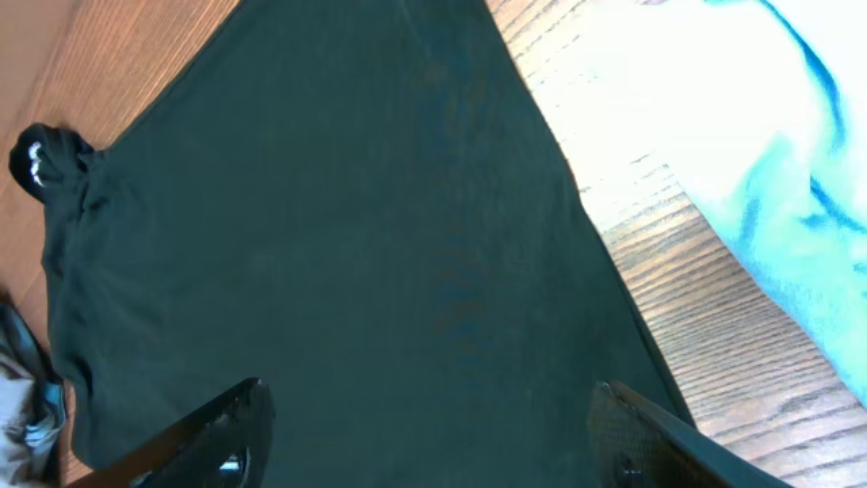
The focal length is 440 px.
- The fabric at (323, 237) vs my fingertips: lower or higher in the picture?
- Higher.
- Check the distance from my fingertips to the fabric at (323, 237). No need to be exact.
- 25 cm.
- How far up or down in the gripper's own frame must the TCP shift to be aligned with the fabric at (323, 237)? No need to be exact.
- 6 cm down.
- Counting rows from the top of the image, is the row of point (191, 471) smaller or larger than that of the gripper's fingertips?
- Larger.
